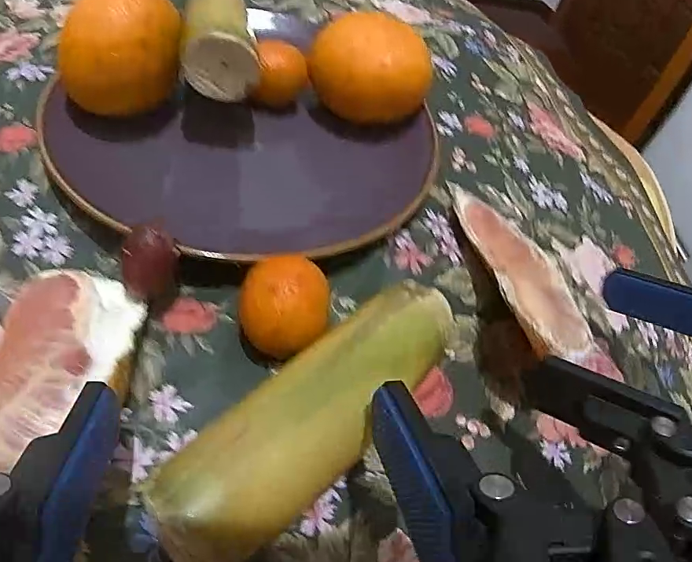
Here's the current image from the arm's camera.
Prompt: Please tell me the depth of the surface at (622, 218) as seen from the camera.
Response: about 29.3 centimeters

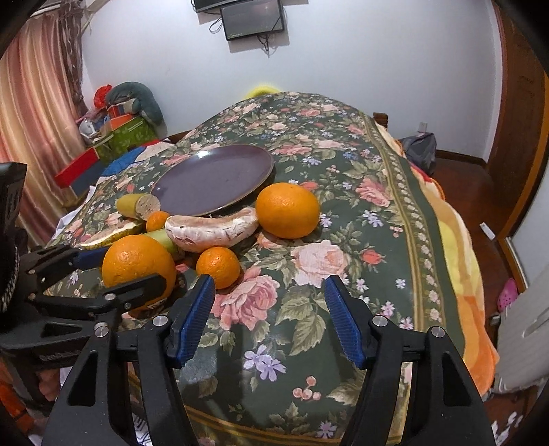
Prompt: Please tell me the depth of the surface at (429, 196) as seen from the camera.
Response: about 25.6 centimeters

